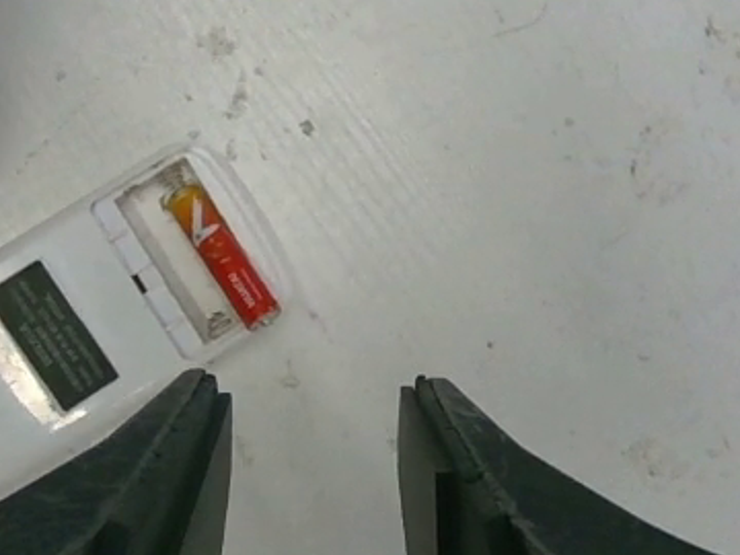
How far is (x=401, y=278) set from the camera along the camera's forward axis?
0.26 m

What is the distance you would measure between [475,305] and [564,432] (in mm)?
47

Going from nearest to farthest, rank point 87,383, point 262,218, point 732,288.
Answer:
1. point 87,383
2. point 262,218
3. point 732,288

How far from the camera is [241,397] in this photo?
0.829ft

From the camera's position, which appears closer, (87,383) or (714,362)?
(87,383)

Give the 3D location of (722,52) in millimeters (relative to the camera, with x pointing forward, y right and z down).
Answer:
(268, 104, -67)

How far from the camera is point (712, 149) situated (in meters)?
0.27

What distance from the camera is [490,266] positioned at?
261 mm

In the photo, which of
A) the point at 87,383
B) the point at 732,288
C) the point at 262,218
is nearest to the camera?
the point at 87,383

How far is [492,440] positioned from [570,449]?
0.542ft

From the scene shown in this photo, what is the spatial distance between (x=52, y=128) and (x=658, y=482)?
0.670 ft

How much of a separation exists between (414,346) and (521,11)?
101 millimetres

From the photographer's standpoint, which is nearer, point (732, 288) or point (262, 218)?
point (262, 218)

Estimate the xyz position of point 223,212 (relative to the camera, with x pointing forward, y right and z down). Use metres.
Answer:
(0.250, -0.042, -0.018)

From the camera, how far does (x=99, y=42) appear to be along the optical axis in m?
0.24

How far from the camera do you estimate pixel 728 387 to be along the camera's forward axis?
274 millimetres

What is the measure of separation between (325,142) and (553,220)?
70mm

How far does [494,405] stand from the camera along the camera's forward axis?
26.4 centimetres

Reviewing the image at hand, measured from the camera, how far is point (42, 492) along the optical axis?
0.09 metres

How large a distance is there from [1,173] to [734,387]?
0.22 metres

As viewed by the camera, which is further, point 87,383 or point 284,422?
point 284,422

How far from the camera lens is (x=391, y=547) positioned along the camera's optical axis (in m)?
0.26

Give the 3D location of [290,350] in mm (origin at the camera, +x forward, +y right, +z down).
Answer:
(254, -23, 21)
